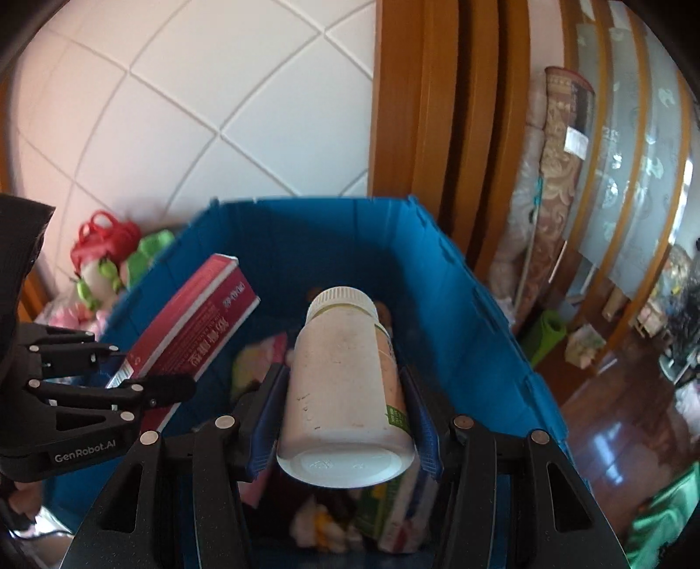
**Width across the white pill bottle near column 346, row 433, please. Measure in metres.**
Roughly 0.04 m.

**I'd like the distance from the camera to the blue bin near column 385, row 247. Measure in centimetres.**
Roughly 55 cm.

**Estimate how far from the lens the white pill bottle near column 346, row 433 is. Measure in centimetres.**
Roughly 7 cm.

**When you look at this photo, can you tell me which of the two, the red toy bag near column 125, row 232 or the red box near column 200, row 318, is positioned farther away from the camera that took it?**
The red toy bag.

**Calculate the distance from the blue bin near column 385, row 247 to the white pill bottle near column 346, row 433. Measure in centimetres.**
Roughly 50 cm.

